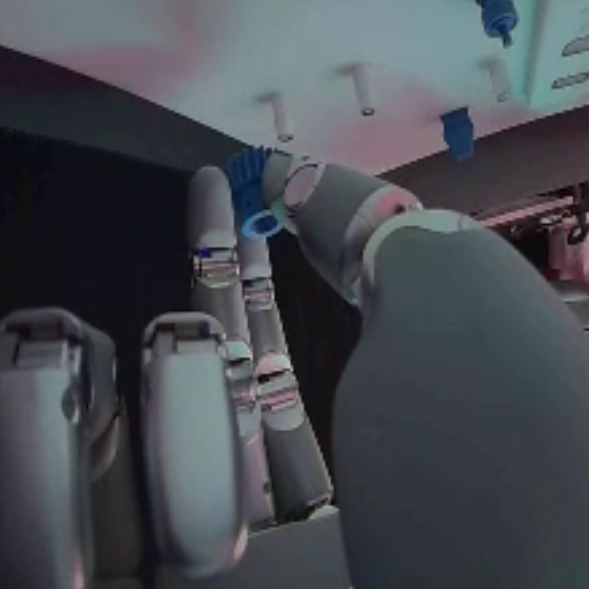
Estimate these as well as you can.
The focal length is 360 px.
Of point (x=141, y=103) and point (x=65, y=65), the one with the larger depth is point (x=141, y=103).
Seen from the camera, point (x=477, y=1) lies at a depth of 0.12 m.
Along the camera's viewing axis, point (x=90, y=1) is 0.09 m out.
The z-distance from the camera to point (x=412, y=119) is 0.22 m.
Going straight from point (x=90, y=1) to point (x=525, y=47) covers 0.20 m.
